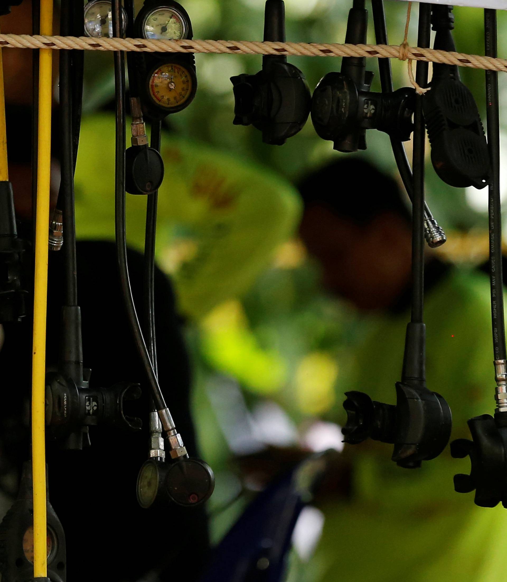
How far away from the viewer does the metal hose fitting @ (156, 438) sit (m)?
1.35
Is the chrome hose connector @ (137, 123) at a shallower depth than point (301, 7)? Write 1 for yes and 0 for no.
1
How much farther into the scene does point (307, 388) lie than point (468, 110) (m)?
0.45
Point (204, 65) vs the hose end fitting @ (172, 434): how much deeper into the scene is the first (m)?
0.38
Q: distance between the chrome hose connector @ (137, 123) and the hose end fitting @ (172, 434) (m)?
0.38
